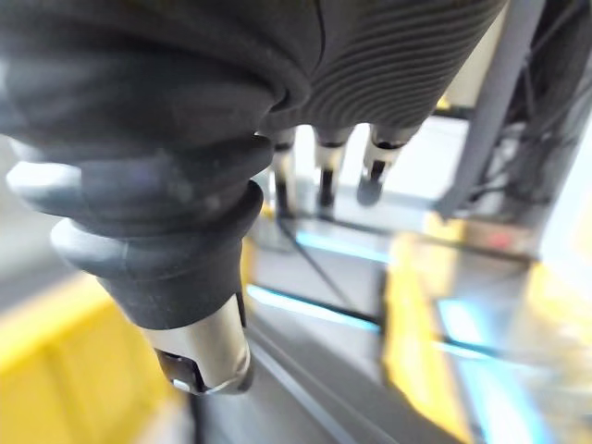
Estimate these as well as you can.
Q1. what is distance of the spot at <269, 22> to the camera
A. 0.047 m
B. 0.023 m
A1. A

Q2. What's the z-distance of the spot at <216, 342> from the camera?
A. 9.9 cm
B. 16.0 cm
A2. A

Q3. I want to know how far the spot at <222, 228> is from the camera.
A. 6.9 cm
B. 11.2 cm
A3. A

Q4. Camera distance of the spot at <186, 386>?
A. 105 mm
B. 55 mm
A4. A

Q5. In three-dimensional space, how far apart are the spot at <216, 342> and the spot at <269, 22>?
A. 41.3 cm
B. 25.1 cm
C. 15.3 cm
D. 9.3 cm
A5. D

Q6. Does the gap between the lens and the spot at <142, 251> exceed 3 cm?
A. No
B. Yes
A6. B

